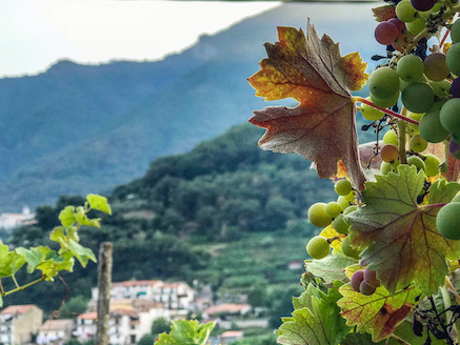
(1) Is distance camera to the orange autumn leaf seen at (314,97) smaller than 80 cm? True or false?
Solution: True.
(2) the depth at the vine stem seen at (386,110)?
Solution: 41.8 cm.
(3) camera to the spot at pixel (318,135) distance pls
Solution: 41.9 cm.
(4) Report the depth value at the spot at pixel (408,238).
Solution: 41.1 cm.
(5) what is distance of the spot at pixel (297,137) to the camera
Solution: 41.6 cm.
(6) How far apart are the spot at pixel (340,156) and the orange autumn leaf seen at (314,97) in real space, point to point?
Solution: 3.1 cm.
(7) camera to the spot at pixel (340,156) distance pls
Solution: 41.5 cm.
